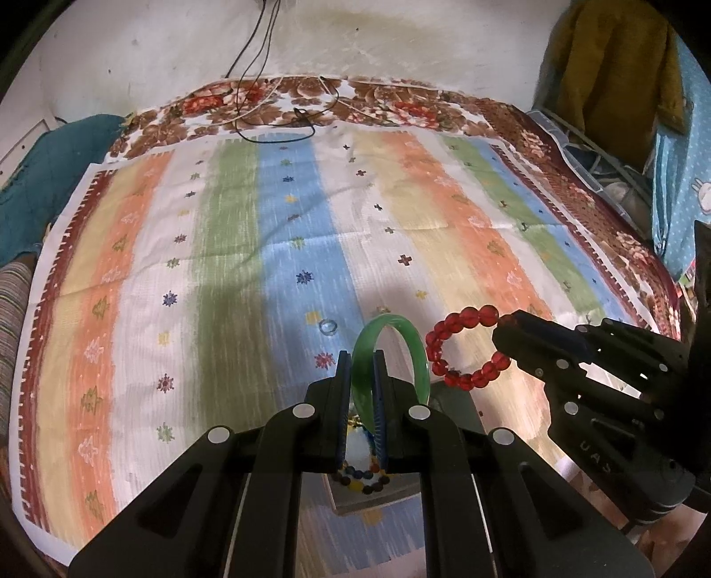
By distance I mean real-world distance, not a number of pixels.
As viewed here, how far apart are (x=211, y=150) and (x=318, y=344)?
1.738 ft

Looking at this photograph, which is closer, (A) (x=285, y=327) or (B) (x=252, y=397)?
(B) (x=252, y=397)

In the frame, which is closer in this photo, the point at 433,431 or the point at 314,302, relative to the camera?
the point at 433,431

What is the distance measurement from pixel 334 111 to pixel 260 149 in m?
0.292

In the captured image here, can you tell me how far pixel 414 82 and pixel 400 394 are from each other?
1113mm

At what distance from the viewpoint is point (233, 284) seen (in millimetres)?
326

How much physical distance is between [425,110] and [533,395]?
87.2 centimetres

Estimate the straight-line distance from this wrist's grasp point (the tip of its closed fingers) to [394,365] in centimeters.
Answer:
17.8

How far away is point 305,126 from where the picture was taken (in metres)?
0.609

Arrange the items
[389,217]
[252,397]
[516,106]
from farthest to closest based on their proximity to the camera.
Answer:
1. [516,106]
2. [389,217]
3. [252,397]

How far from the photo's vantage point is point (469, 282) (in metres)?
0.385

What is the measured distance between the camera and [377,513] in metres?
0.196

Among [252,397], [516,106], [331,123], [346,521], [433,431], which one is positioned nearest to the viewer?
[433,431]

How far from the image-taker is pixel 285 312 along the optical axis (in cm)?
31.7

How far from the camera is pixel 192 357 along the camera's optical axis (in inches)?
10.26

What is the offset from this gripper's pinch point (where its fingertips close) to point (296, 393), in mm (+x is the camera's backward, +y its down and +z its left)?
(-133, 68, 66)

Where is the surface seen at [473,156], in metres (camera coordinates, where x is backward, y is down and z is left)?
(-0.662, -0.390, -0.322)

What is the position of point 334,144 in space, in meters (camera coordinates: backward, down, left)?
(-0.559, -0.342, 0.059)

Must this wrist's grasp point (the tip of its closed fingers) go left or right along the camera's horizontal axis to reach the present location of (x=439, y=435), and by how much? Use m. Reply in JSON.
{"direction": "right", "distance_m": 0.023}

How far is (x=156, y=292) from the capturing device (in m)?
0.294

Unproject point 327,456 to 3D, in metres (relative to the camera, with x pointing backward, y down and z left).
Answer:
(-0.065, 0.045, 0.009)

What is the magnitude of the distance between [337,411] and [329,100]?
87.4 cm

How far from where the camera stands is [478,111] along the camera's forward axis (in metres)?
0.810

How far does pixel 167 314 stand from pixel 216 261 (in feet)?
0.335

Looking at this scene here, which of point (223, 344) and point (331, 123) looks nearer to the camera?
point (223, 344)

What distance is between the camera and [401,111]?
719 mm

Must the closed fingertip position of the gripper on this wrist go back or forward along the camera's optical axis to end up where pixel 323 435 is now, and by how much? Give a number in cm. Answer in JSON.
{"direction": "back", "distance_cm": 5.8}
